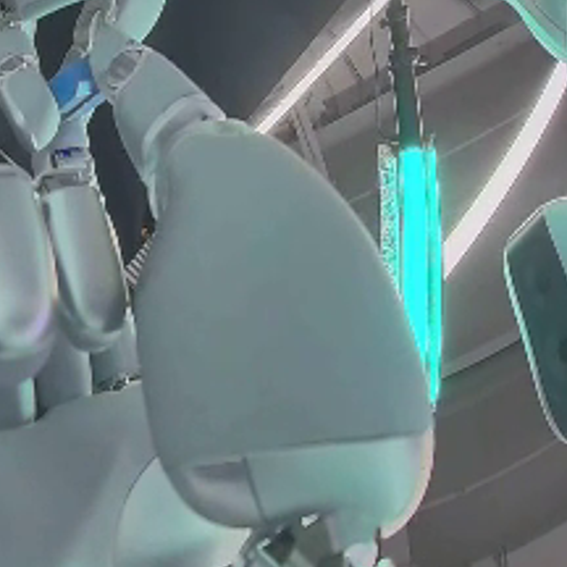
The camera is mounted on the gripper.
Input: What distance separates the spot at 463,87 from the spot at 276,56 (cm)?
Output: Around 237.3 centimetres
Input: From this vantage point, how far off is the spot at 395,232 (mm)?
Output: Around 648 millimetres
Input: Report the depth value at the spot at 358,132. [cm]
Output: Around 309.5 centimetres
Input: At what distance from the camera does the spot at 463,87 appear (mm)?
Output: Around 2835 millimetres
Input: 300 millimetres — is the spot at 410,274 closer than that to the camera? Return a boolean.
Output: False
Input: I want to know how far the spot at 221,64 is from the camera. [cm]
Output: Around 109.0 centimetres
